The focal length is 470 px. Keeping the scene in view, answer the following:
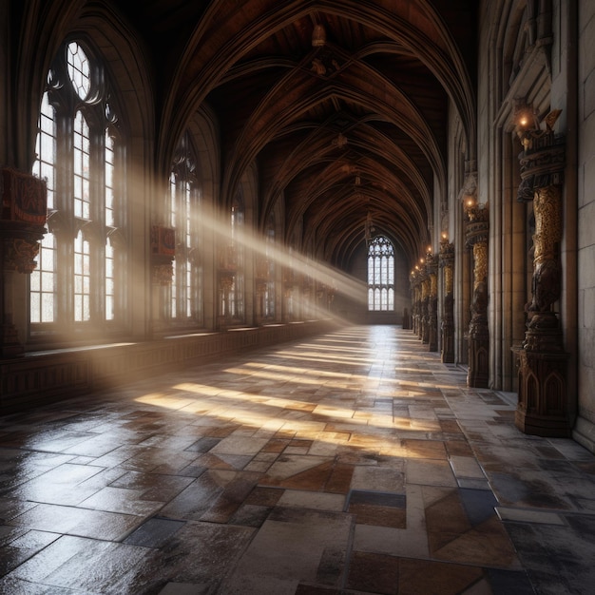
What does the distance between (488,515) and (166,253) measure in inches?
372

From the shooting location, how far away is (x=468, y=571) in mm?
2516

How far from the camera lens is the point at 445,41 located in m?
10.5

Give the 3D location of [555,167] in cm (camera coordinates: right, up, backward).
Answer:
(281, 141, -518)

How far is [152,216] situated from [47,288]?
332cm

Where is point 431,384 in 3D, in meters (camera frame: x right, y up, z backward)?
(2.53, -1.64, -8.94)

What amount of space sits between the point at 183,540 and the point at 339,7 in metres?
12.1

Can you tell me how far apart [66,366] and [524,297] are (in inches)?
296

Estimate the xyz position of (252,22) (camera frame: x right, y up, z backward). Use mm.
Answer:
(-1104, 6726, -11609)

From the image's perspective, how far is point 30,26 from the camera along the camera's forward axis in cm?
702

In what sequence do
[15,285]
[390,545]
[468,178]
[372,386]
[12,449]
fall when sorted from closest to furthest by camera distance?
[390,545] → [12,449] → [15,285] → [372,386] → [468,178]

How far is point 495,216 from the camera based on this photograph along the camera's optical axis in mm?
8094

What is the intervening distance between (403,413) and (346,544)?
12.4 ft

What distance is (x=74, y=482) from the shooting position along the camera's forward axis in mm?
3799

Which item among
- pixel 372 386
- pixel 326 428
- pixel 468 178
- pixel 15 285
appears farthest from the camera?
pixel 468 178

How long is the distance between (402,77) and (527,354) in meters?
12.1

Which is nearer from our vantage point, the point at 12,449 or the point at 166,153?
the point at 12,449

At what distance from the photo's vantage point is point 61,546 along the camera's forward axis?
9.12 feet

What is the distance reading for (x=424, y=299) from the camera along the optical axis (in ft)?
73.9

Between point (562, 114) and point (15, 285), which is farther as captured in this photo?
point (15, 285)

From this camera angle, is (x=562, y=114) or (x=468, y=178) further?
(x=468, y=178)

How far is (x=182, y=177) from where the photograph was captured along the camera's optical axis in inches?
561

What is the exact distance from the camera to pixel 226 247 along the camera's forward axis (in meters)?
15.2
